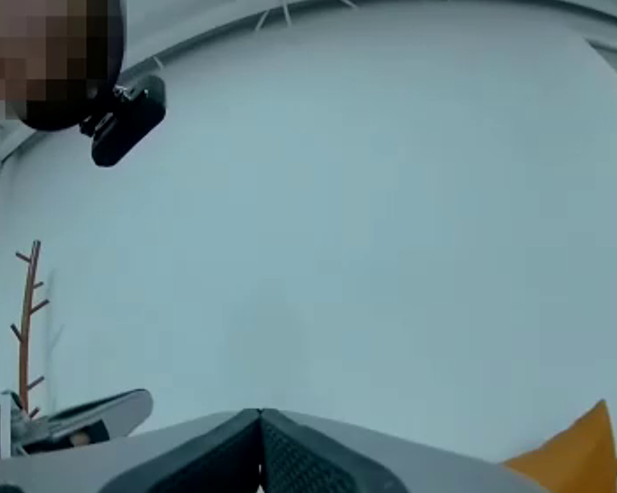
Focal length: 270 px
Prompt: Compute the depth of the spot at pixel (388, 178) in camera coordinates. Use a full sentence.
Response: In this image, the depth of the spot at pixel (388, 178) is roughly 84.7 cm.

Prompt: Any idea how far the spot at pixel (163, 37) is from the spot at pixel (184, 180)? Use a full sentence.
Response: The spot at pixel (163, 37) and the spot at pixel (184, 180) are 90.8 cm apart.

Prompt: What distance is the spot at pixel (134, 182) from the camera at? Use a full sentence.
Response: The z-distance from the camera to the spot at pixel (134, 182) is 95.8 cm.

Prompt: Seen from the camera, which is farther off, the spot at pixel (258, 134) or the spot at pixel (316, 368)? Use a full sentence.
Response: In terms of distance to the camera, between the spot at pixel (258, 134) and the spot at pixel (316, 368) the larger belongs to the spot at pixel (258, 134).

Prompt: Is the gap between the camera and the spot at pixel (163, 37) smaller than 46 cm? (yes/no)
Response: no

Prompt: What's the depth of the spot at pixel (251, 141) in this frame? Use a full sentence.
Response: In camera coordinates, the spot at pixel (251, 141) has a depth of 95.4 cm.

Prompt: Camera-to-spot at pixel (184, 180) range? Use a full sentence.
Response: In camera coordinates, the spot at pixel (184, 180) has a depth of 92.7 cm.

